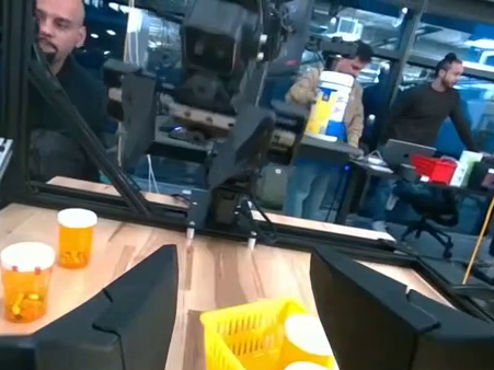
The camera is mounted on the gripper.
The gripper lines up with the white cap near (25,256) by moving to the left.
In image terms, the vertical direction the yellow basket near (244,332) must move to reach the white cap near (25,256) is up.
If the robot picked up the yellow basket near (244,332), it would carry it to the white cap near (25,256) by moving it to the left in the frame.
